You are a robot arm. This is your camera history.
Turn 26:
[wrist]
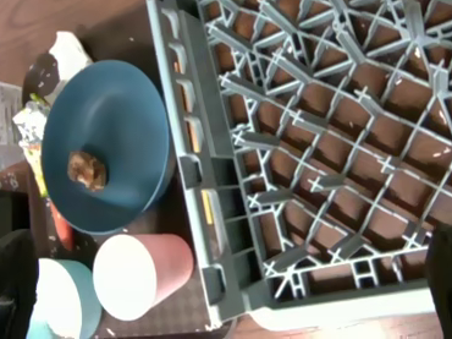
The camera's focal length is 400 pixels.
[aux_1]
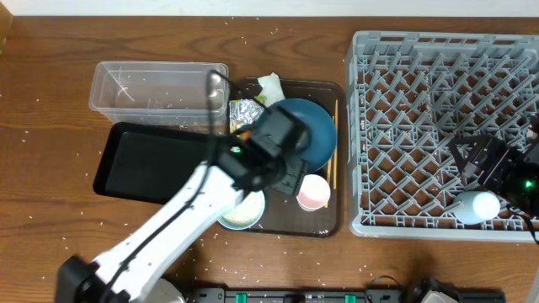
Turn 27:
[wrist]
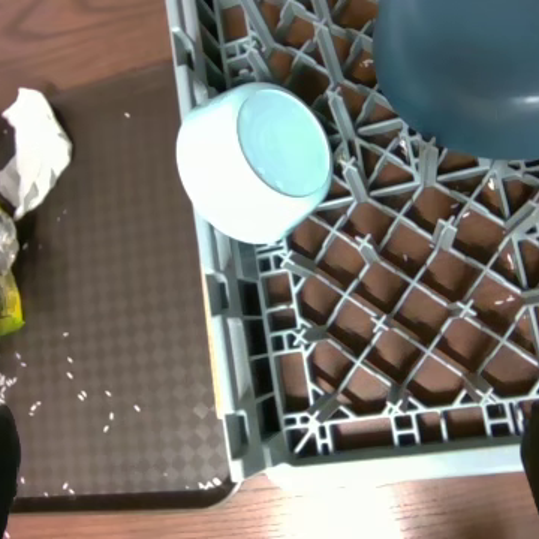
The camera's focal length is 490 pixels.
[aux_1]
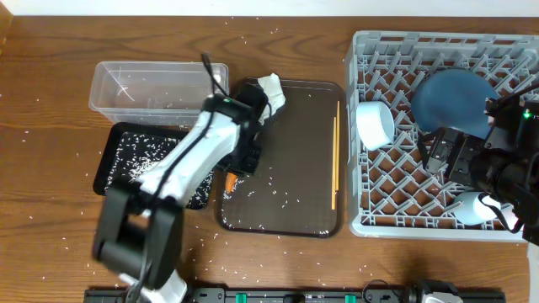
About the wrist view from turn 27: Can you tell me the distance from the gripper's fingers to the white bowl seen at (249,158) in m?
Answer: 0.248 m
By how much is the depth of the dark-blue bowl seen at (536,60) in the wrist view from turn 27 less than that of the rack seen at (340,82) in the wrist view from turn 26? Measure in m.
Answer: 0.101 m
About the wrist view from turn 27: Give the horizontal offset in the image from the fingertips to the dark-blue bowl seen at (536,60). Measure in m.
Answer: 0.151 m right
